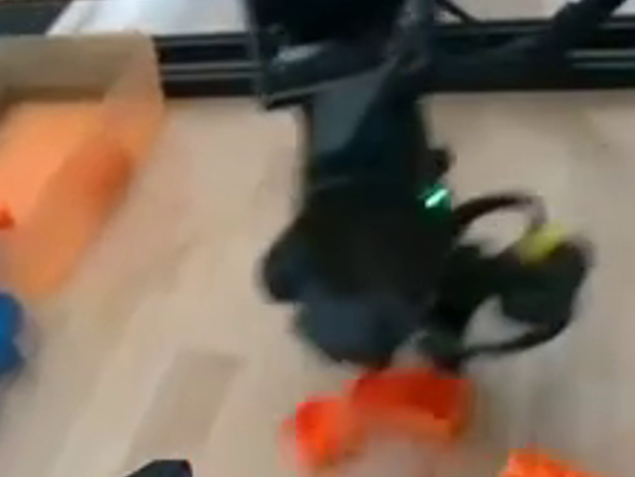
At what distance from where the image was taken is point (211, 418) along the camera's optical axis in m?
0.58

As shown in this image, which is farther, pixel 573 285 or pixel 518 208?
pixel 518 208

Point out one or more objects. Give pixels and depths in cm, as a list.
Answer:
- upturned block (386, 415): 53.3 cm

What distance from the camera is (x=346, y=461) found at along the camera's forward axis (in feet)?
1.76

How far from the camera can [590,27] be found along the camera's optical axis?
0.71 meters

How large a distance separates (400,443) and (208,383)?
5.57 inches

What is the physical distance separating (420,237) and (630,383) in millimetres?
206

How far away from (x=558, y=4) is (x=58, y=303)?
492 mm

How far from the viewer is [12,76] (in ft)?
2.93

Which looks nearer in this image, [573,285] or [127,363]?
[573,285]

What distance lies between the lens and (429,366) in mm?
533

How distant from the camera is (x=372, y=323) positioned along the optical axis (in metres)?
0.45

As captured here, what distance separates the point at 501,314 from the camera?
464 millimetres

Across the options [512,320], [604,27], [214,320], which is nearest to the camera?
[512,320]

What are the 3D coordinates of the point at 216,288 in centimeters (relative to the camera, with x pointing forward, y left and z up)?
(67.1, 7.1, -3.7)

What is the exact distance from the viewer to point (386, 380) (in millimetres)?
536

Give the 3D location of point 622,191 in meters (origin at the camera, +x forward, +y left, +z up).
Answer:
(0.650, -0.212, 0.032)

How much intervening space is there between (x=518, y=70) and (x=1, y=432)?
0.47 m
